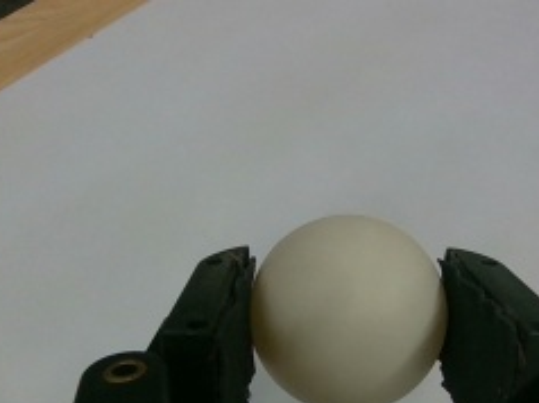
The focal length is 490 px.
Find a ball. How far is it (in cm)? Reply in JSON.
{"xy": [349, 309], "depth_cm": 7.9}
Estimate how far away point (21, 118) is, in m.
0.29
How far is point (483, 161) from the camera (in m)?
0.27
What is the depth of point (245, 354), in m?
0.09
